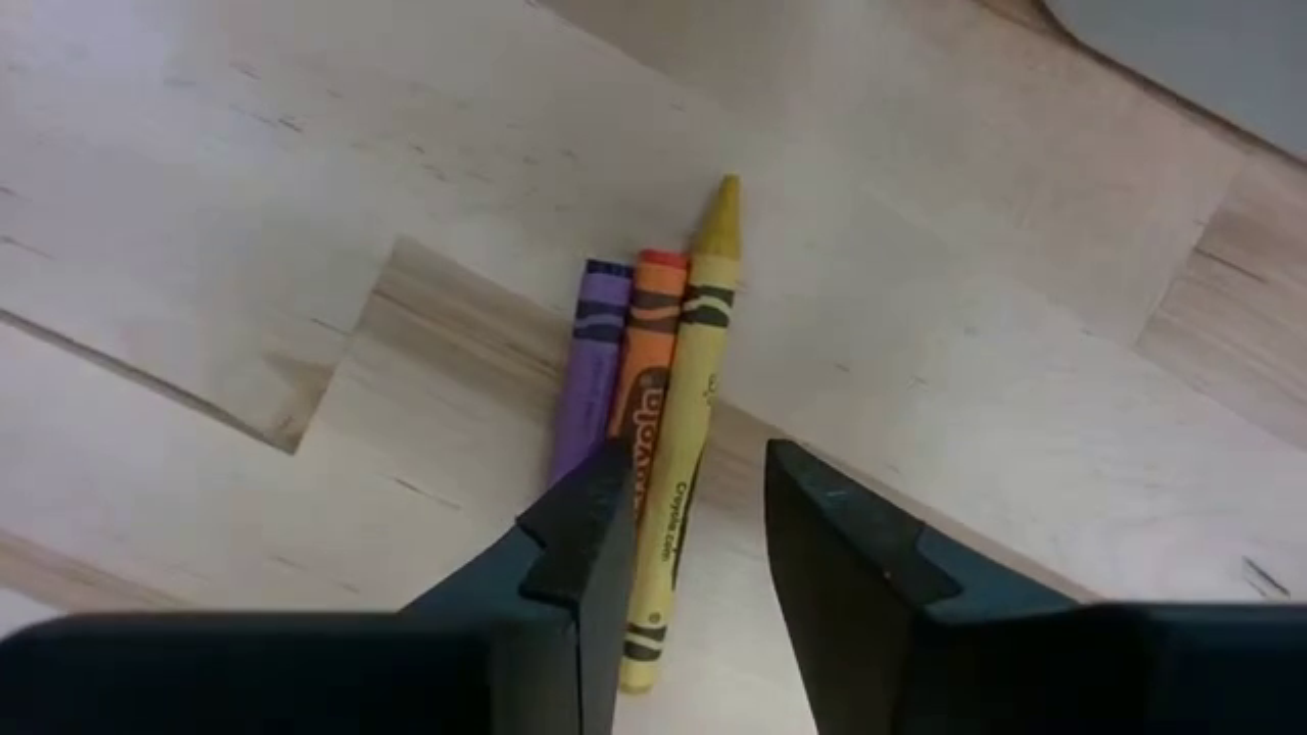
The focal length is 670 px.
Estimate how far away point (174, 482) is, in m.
0.114
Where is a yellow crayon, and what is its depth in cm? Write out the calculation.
Position in the image: (715, 258)
Edges: (633, 693), (732, 176)
Apparent size = sqrt((732 - 633)**2 + (693 - 176)**2) = 526 px
Actual size ~ 9.3 cm
Distance = focal length * actual size / apparent size = 670 * 9.3 / 526 = 11.8 cm
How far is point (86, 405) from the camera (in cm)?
11.2
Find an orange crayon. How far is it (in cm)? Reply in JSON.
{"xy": [664, 266], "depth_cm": 10.8}
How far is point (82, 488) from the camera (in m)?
0.113
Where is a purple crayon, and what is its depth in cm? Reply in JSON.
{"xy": [605, 284], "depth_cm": 10.9}
